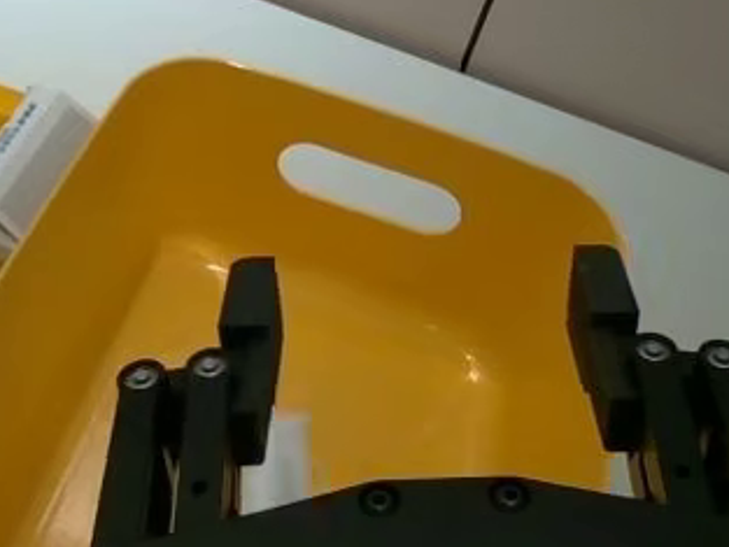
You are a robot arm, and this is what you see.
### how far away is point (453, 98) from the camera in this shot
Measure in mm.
Estimated at 567 mm.

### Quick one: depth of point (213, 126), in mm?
361 mm, roughly.

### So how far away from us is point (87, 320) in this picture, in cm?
Looks like 36.1 cm.

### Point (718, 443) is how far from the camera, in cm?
I'd say 14.4 cm.

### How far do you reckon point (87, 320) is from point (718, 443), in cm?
That's roughly 27.1 cm.

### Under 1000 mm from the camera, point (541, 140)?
yep

